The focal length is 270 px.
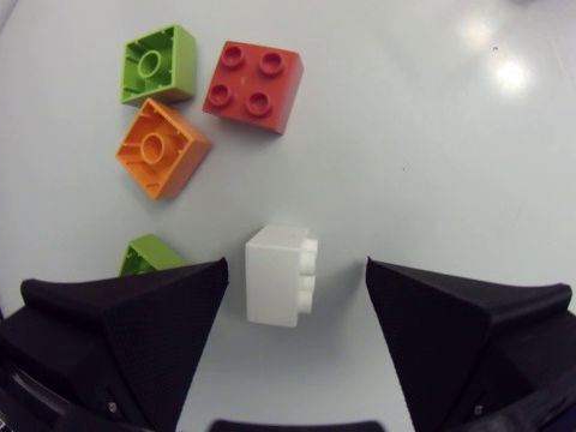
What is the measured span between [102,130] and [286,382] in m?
0.183

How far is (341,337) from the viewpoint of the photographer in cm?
12.8

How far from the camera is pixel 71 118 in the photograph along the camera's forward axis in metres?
0.132

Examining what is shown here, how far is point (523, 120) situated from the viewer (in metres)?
0.091

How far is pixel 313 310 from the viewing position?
12.7 centimetres

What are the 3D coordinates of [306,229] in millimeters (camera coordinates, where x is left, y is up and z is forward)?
(-8, -6, 118)

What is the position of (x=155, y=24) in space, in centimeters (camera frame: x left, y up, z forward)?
(7.6, 10.6, 11.2)

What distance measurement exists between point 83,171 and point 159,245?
7.9cm

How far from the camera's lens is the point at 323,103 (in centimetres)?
10.8

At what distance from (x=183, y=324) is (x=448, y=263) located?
0.114 metres

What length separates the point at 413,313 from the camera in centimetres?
6.9

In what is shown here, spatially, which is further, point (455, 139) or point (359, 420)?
point (359, 420)

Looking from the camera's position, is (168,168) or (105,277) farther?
(105,277)

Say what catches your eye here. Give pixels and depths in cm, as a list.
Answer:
- orange brick [161,147]: 10.8 cm
- green brick [159,64]: 9.5 cm
- red brick [253,88]: 9.3 cm
- white brick [281,276]: 9.3 cm

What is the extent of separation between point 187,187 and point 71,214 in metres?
0.105

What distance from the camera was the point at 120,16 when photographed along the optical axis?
4.48 inches

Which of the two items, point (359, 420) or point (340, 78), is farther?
point (359, 420)

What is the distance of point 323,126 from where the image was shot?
110mm
